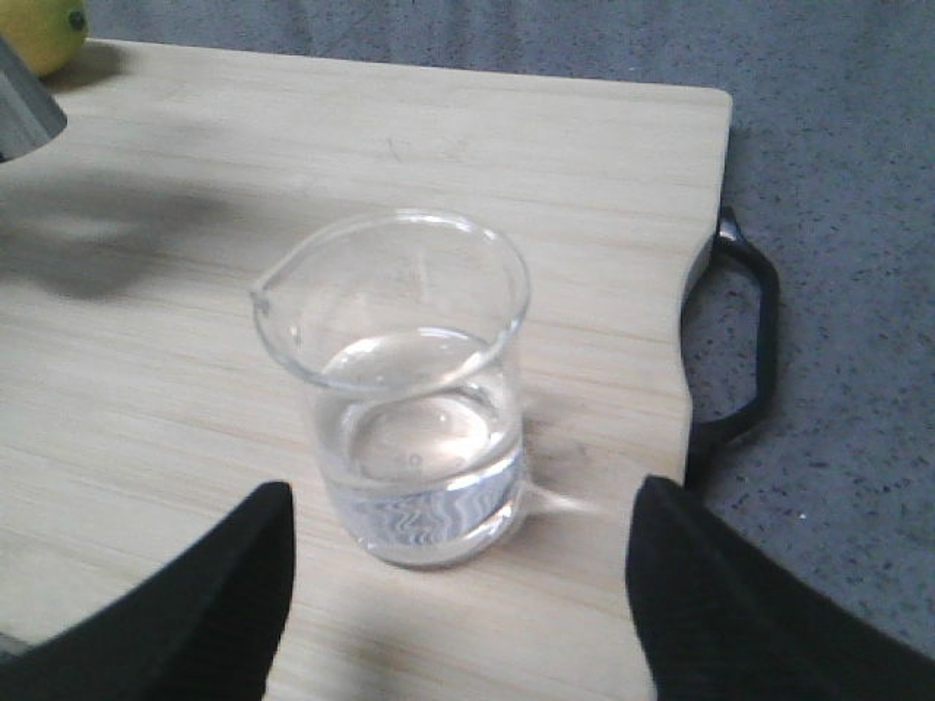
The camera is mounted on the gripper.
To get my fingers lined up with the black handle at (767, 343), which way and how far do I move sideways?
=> right 8.7 cm
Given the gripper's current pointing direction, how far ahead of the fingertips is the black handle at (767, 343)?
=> around 9.6 cm
